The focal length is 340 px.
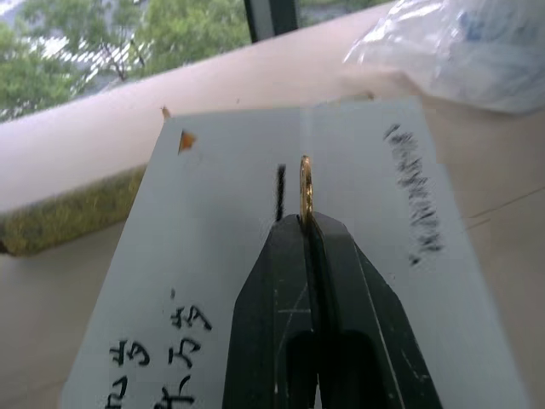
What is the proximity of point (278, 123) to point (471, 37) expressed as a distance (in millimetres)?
259

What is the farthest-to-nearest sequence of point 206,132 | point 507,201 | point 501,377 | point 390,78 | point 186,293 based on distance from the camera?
1. point 390,78
2. point 507,201
3. point 206,132
4. point 186,293
5. point 501,377

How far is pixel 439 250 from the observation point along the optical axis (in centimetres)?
11.1

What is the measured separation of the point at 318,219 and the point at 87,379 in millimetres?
85

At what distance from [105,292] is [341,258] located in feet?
0.292

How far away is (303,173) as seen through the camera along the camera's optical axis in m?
0.110

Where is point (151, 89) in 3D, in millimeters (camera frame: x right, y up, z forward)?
(-160, 151, 437)

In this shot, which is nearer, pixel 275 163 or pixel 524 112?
pixel 275 163

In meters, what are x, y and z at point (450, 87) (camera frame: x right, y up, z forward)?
(0.171, 0.115, 0.326)

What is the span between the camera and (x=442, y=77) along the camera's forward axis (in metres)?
0.325

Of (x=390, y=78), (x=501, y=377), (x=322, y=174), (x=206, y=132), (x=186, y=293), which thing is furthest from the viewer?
(x=390, y=78)

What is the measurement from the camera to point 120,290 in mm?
118

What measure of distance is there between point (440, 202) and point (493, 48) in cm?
25.9

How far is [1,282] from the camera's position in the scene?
299 millimetres

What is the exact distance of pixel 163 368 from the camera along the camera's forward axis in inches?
3.94

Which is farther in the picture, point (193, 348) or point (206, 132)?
point (206, 132)

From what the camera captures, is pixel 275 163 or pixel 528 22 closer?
pixel 275 163

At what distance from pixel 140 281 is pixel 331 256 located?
0.077 metres

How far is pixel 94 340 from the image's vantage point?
10.8 cm

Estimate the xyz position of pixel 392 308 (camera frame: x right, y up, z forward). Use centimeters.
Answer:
(2.2, -1.9, 6.3)

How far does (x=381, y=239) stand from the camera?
117 millimetres

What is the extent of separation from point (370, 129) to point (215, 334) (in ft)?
0.346

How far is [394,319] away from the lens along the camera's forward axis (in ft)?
0.201
